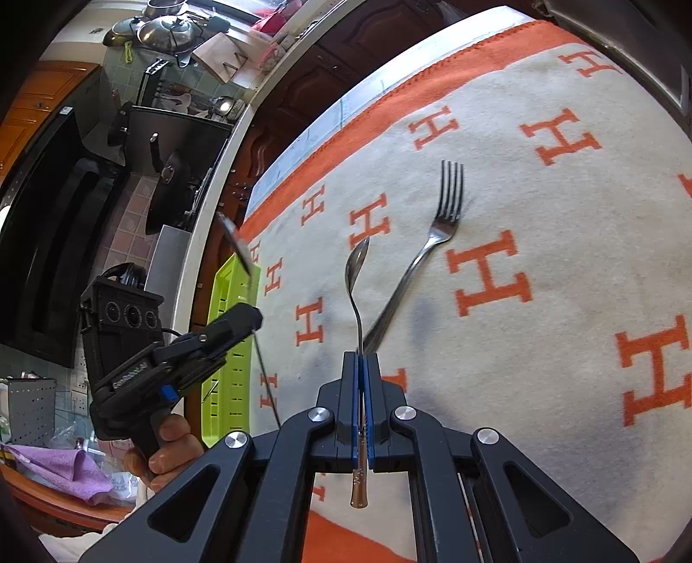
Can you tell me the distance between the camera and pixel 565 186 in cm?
10.2

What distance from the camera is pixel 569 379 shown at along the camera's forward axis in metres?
0.087

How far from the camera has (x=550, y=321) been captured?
0.332ft

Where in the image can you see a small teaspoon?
(355, 268)

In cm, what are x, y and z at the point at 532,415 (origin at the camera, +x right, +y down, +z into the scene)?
(8.2, 5.6, 9.6)

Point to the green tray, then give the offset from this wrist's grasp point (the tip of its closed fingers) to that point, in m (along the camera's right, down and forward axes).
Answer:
[232,346], offset (-0.081, -0.006, 0.024)

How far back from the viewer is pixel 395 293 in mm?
171

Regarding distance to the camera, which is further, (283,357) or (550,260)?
(283,357)

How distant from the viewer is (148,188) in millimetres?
898

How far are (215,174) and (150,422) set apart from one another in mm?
680

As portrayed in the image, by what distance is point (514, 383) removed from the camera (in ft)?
0.352

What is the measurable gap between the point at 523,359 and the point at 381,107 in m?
0.292

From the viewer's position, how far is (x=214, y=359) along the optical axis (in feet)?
0.481

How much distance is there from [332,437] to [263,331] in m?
0.268

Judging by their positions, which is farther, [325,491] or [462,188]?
[325,491]

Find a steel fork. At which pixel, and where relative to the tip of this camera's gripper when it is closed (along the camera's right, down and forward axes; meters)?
[425, 249], offset (0.042, -0.067, 0.035)

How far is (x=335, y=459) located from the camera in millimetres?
63

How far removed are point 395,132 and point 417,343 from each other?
19.7 centimetres

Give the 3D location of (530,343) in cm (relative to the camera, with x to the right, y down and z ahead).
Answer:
(8.3, 2.2, 10.7)
